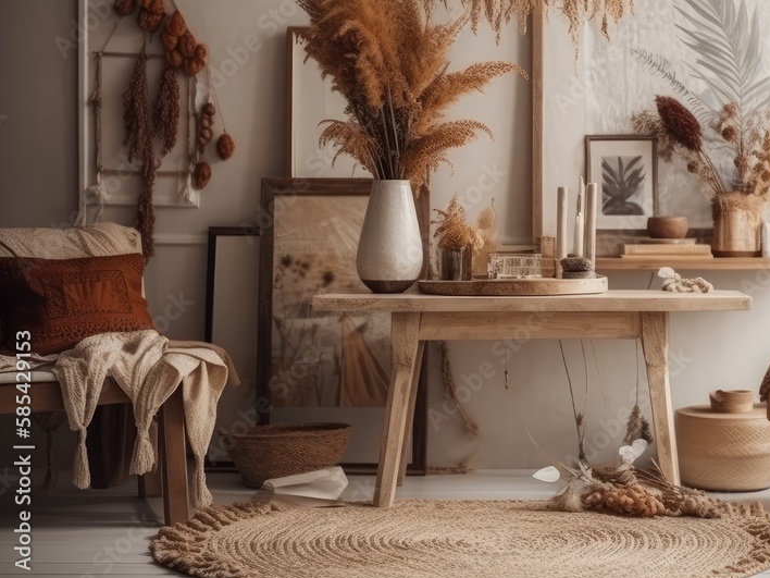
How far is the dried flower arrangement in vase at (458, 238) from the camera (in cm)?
401.2
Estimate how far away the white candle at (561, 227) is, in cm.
399.8
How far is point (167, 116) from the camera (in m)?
4.520
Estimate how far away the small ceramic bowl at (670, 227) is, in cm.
437.5
